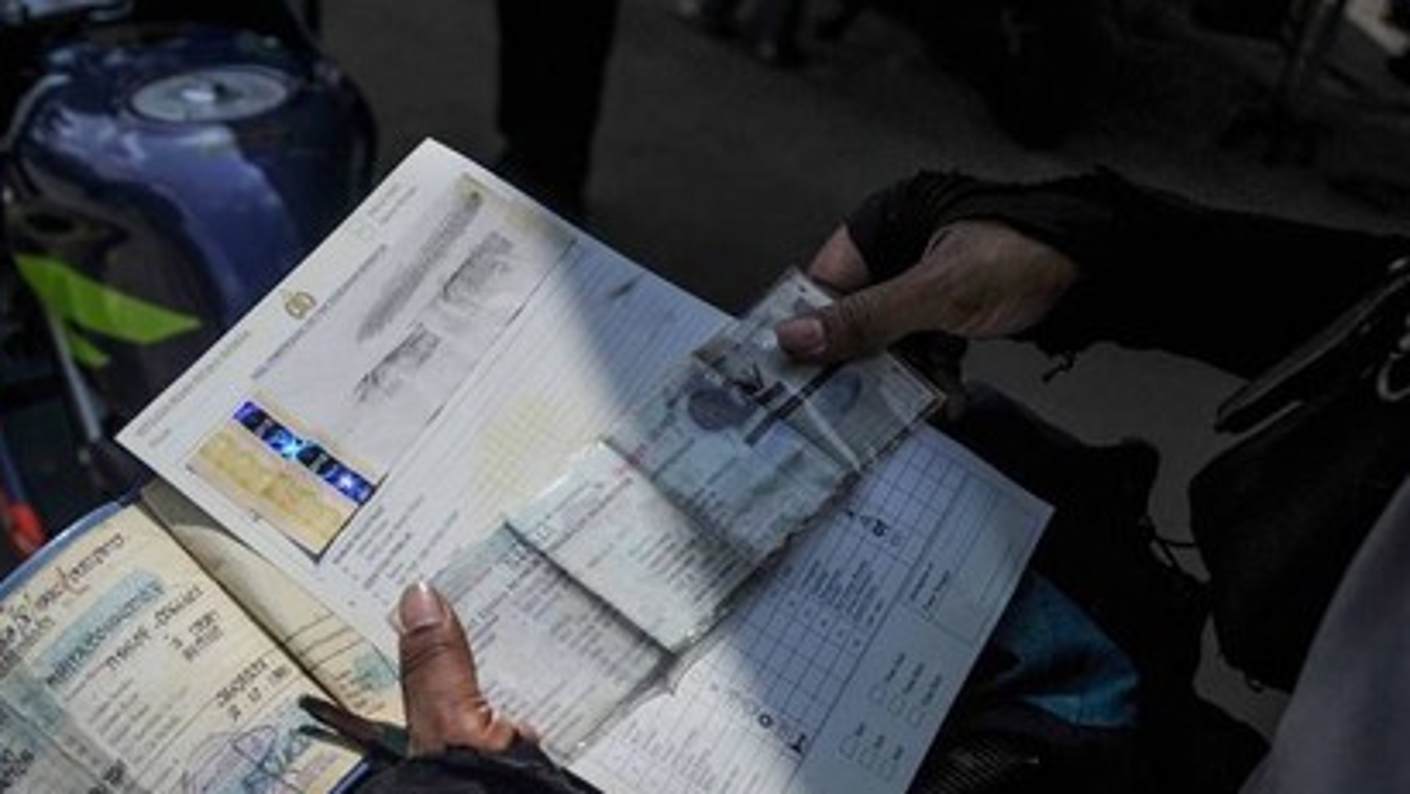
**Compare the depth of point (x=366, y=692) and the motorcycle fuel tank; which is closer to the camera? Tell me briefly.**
Point (x=366, y=692).

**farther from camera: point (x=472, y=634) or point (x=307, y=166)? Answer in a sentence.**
Point (x=307, y=166) is the more distant one.

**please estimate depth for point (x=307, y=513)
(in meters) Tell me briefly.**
Looks like 0.946 m.

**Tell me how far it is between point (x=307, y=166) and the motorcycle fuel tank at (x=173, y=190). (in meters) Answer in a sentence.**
I get 0.100 m.

